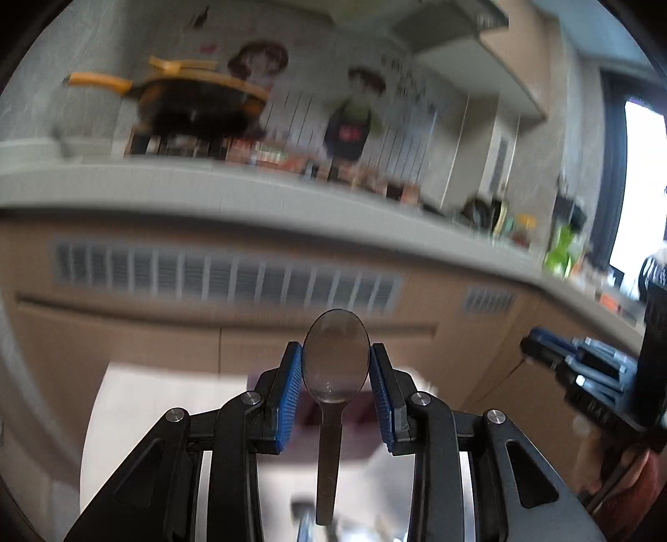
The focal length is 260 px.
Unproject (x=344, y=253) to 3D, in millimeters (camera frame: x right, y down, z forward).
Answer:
(15, -41, 376)

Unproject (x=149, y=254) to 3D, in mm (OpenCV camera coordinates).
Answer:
(-242, -35, 270)

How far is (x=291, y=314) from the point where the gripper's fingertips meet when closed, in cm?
26.5

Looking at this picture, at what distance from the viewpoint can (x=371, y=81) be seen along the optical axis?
742 mm

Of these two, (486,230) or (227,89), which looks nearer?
(227,89)

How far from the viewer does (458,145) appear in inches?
38.49

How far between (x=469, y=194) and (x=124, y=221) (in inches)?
44.95

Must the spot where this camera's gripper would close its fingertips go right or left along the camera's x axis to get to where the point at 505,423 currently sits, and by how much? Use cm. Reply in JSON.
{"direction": "right", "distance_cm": 5.5}

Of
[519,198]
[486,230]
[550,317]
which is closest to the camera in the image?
[486,230]

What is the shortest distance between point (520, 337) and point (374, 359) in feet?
2.772

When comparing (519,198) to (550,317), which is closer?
(550,317)

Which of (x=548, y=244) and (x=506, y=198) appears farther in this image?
(x=506, y=198)

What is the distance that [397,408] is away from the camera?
7.5 cm

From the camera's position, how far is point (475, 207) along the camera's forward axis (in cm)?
52.4

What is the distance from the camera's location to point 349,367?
4.45 inches

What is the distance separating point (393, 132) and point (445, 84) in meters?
0.410

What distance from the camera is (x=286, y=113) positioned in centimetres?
71.6

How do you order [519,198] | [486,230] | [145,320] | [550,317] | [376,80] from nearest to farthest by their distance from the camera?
[145,320] → [486,230] → [550,317] → [376,80] → [519,198]

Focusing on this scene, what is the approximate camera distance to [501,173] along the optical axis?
0.894 meters

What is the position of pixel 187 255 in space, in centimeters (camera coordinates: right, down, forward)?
(-19.0, -3.4, 29.2)

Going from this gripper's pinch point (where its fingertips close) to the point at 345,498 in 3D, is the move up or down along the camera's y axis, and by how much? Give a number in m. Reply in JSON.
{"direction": "down", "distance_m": 0.251}

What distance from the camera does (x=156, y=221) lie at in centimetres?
25.8

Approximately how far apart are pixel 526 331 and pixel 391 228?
0.672 meters

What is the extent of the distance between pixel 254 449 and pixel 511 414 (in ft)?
3.145

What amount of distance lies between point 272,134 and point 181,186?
0.633m

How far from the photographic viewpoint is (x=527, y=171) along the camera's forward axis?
821 millimetres

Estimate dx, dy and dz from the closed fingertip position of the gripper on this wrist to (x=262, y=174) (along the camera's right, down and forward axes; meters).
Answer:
(-0.082, -0.157, 0.138)
